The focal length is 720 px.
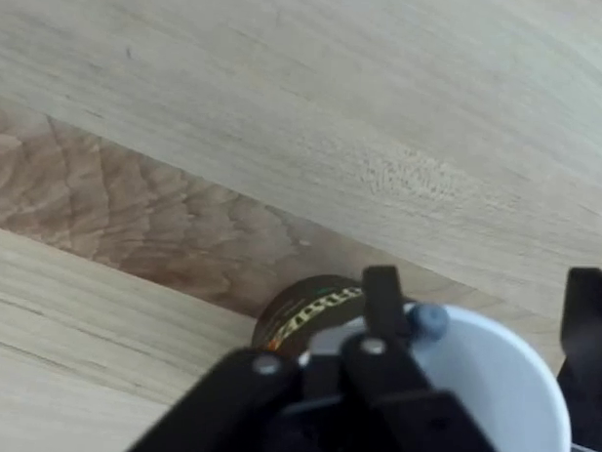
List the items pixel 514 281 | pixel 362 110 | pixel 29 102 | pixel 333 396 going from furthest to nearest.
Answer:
pixel 514 281 → pixel 362 110 → pixel 29 102 → pixel 333 396

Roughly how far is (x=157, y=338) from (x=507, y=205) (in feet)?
0.487

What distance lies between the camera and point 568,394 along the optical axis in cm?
127.9

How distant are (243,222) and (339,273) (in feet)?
0.140

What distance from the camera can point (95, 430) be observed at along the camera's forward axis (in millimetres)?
271

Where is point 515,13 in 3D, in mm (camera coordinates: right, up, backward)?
(85, 84, -279)

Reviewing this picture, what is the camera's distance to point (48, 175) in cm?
25.5

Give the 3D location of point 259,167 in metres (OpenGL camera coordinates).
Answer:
(-0.015, 0.022, -0.268)

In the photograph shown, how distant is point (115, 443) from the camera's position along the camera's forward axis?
273 millimetres

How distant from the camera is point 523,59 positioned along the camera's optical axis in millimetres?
282

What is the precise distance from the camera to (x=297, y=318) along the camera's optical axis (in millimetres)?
225

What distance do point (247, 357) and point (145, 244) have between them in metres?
0.154

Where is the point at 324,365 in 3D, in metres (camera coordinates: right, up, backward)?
(0.004, -0.025, -0.128)

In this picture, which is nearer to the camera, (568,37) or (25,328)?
(25,328)

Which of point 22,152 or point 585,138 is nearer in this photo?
point 22,152

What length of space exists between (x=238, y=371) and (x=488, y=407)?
0.396ft

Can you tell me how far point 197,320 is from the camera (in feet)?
0.893

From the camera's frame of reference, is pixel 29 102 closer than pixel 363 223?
Yes

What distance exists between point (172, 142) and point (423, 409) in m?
0.184

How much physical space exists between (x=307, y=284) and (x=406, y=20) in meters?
0.107

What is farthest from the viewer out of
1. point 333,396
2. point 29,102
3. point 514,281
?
point 514,281

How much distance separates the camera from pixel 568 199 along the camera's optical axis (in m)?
0.294

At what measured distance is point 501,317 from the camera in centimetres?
29.6
